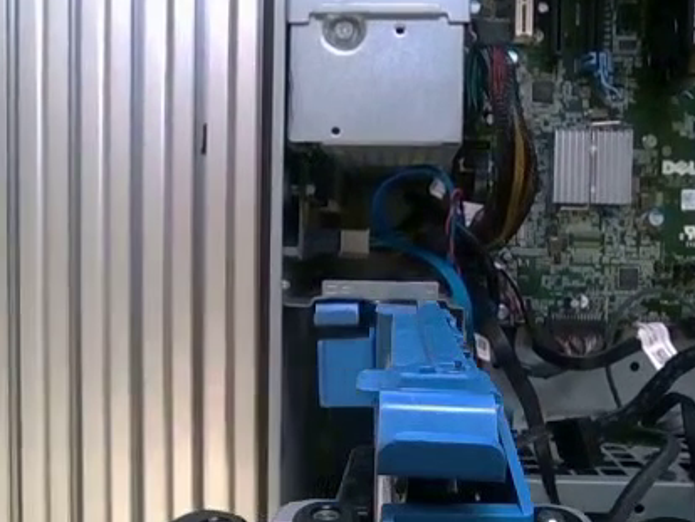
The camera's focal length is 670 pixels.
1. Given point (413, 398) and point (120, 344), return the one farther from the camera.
Point (120, 344).
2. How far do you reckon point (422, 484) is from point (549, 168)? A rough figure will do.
~12 inches.
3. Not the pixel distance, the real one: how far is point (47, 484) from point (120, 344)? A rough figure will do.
~4 inches.
